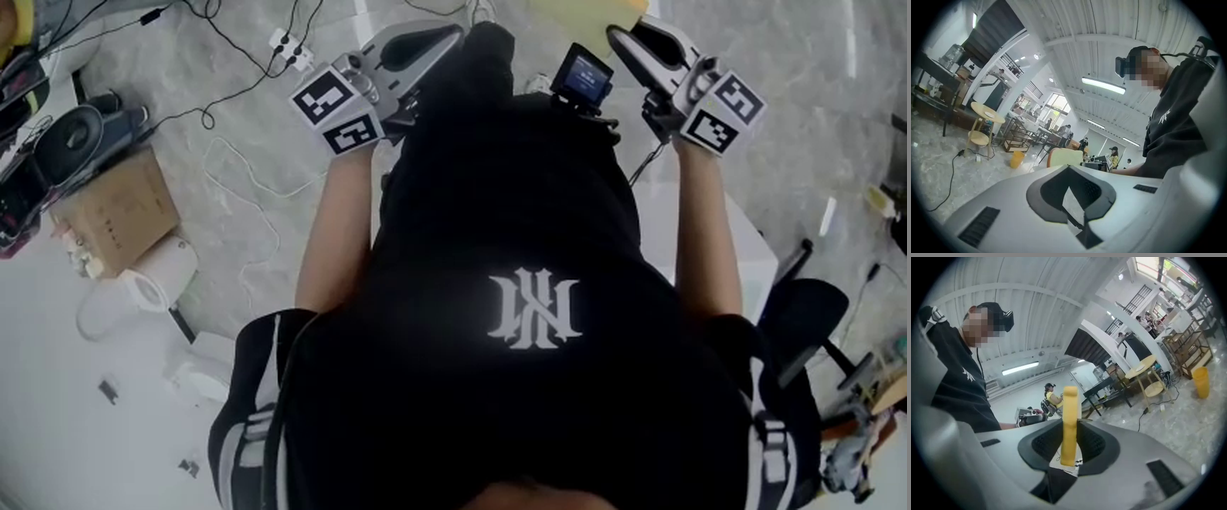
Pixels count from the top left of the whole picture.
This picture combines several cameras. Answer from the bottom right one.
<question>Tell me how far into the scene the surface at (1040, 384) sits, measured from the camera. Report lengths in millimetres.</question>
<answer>3344 millimetres</answer>
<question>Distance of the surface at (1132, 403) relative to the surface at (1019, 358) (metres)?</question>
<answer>3.130 metres</answer>
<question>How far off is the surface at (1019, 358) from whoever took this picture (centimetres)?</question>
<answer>189.0 centimetres</answer>
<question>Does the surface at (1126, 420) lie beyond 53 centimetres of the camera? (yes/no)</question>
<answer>yes</answer>
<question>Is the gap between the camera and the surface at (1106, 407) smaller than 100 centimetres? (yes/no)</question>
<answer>no</answer>
